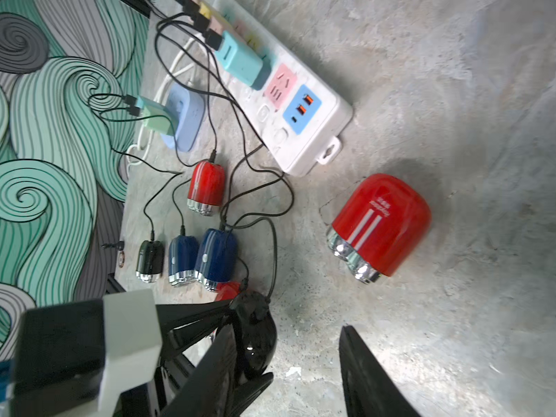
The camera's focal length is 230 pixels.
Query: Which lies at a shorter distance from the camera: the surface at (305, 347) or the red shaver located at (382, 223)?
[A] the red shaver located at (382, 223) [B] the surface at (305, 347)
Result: A
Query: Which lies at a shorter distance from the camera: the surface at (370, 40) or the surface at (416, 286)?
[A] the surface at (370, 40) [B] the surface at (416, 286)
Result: B
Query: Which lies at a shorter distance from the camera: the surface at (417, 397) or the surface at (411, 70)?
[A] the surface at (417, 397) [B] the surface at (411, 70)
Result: A
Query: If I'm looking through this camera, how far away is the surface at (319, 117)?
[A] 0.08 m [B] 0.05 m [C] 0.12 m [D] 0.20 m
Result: D
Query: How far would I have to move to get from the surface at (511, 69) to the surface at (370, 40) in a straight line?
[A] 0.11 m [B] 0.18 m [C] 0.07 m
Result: A
